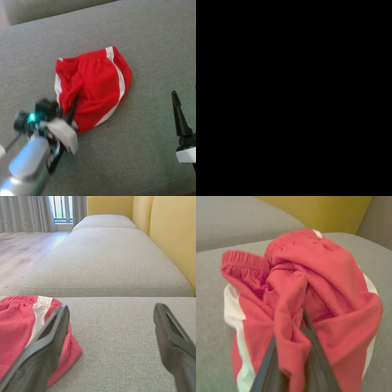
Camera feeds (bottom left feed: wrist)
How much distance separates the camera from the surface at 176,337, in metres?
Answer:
The surface at 176,337 sits about 0.081 metres away.
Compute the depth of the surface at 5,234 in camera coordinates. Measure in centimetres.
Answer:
Estimated at 349.9 centimetres.
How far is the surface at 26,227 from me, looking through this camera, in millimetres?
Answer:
The camera is 3701 millimetres from the surface at 26,227.
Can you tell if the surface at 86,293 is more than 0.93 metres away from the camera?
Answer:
No.
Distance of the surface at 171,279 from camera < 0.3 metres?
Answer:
No.
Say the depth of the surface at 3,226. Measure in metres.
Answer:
Depth: 3.702 metres.
